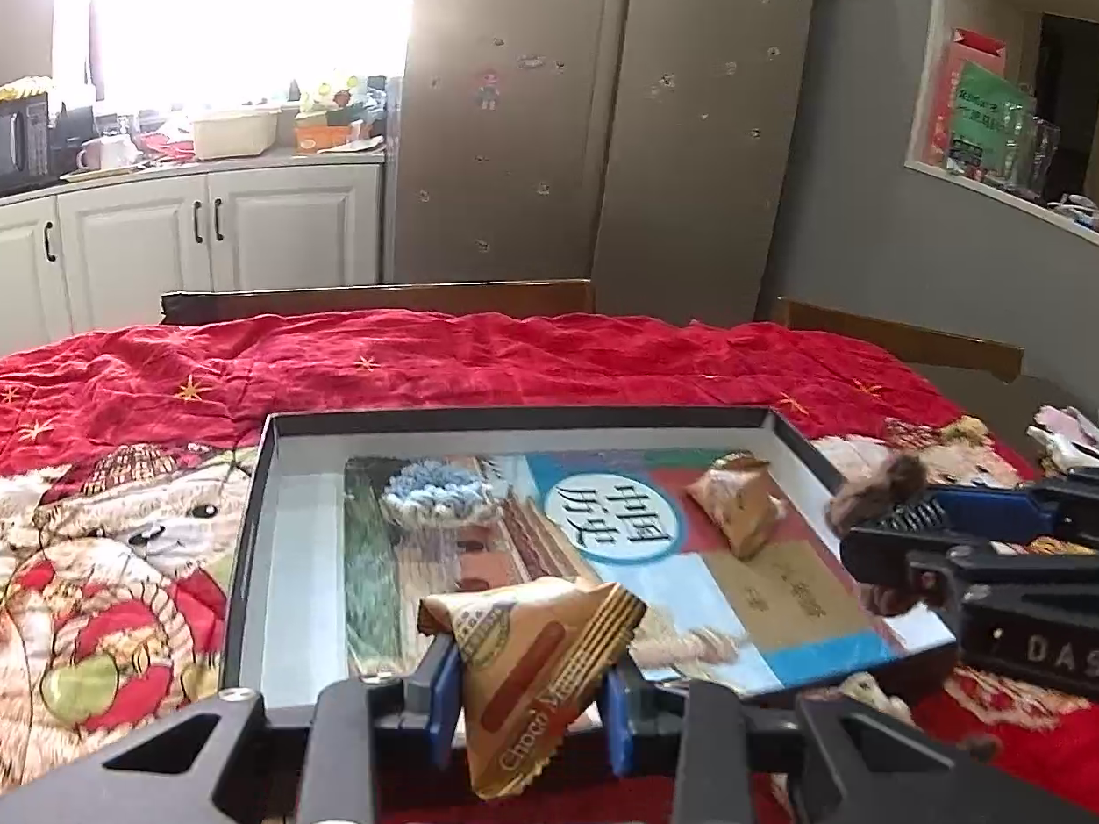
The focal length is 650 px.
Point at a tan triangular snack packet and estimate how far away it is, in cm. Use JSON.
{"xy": [536, 665], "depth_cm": 13.9}
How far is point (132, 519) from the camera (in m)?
0.316
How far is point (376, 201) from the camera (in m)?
1.544
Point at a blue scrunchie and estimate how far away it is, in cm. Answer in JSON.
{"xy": [439, 494], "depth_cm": 30.4}
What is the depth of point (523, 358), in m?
0.528
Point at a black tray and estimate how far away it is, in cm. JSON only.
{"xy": [246, 569], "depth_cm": 25.7}
